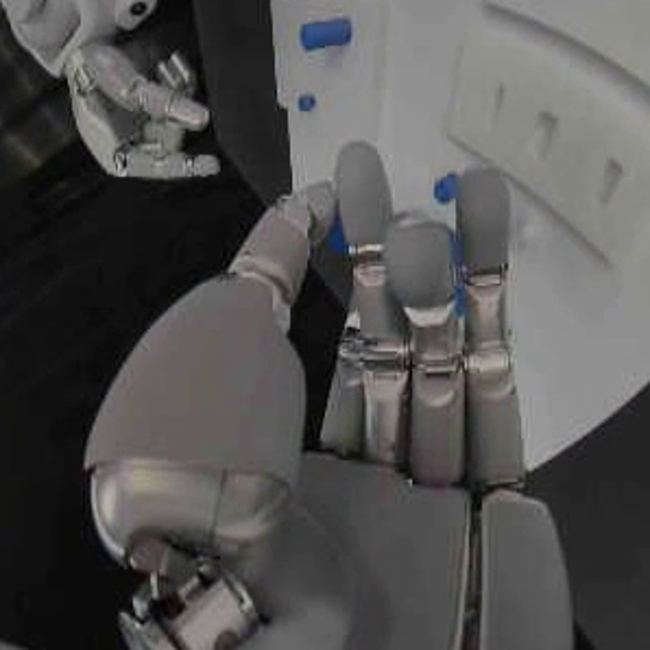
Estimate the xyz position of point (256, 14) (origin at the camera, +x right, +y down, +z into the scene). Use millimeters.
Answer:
(-84, -307, 283)

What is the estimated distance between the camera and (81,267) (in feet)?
2.71

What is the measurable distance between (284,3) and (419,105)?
6.27 inches

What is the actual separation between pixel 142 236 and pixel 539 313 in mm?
1086

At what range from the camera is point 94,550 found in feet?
1.48

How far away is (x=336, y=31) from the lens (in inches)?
6.43

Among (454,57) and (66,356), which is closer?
(454,57)

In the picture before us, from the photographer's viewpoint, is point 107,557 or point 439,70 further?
point 107,557

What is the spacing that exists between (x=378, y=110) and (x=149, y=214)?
3.409 ft

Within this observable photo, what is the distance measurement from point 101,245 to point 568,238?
1.22 m

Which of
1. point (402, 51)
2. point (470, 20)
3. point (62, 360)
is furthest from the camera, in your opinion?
point (62, 360)

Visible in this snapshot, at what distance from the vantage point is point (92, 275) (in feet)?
2.65

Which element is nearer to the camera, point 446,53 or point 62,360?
point 446,53

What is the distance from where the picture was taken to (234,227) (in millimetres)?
913

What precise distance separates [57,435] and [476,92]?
3.036ft

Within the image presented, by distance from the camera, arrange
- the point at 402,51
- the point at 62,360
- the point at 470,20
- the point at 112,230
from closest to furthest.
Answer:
the point at 470,20 < the point at 402,51 < the point at 62,360 < the point at 112,230

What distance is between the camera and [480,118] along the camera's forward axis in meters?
0.14

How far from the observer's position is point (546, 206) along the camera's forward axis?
0.436 ft

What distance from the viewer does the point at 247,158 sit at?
533mm

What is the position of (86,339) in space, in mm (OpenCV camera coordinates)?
(-680, 50, 693)

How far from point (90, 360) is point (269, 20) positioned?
0.79 metres

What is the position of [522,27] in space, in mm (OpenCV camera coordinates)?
(98, -112, 97)

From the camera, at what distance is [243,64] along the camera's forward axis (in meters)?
0.38
